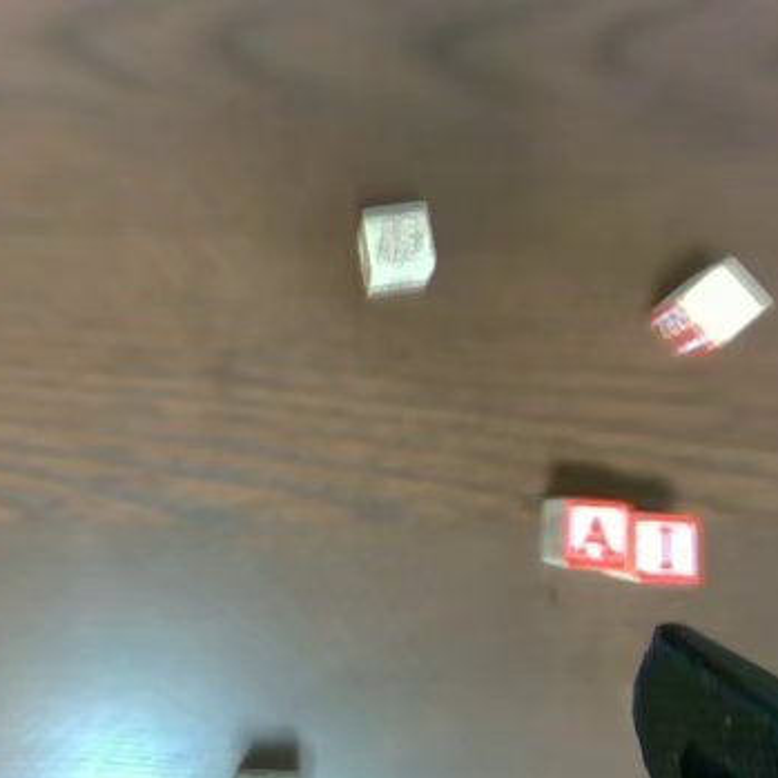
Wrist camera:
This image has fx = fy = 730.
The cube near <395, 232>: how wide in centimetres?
around 3.5 cm
